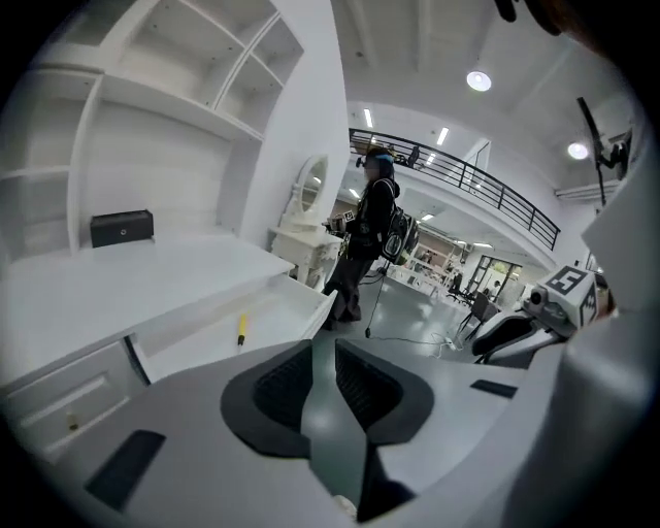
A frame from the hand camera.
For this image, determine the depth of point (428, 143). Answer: Somewhere near 3978 mm.
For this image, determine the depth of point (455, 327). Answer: Somewhere near 2345 mm.
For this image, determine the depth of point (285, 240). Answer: Somewhere near 1255 mm.
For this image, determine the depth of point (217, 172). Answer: Somewhere near 649 mm.
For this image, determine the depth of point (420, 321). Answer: Somewhere near 2235 mm.
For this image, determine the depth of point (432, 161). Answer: Somewhere near 3188 mm.
